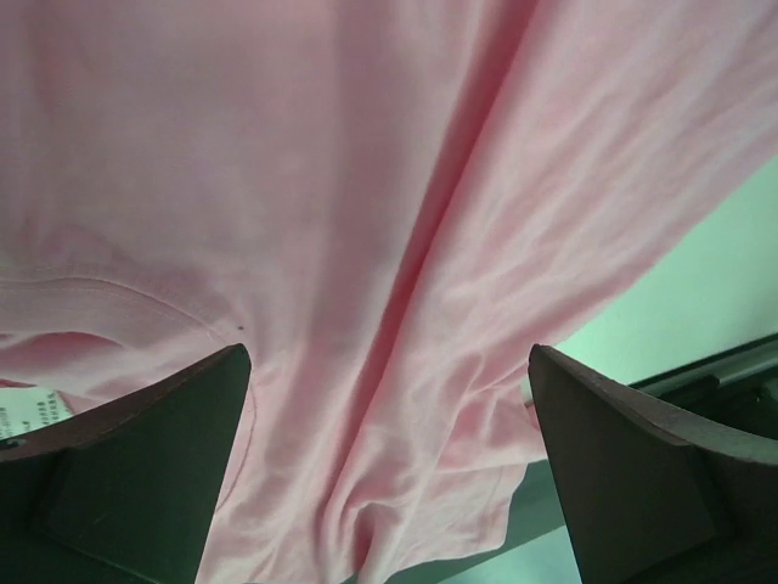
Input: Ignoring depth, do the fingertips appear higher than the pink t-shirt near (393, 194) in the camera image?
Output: No.
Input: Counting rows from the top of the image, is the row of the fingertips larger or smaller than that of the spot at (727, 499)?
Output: Smaller.
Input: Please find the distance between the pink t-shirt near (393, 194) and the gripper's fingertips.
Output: Roughly 5.7 cm.
